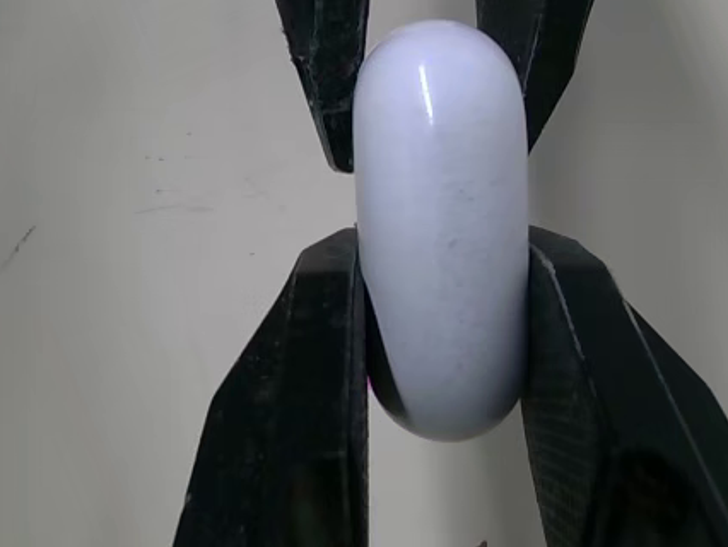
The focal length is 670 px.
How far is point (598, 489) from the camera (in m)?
0.061
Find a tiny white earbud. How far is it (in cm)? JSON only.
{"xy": [440, 117], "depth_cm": 7.2}
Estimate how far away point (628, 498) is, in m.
0.060
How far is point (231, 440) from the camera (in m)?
0.063
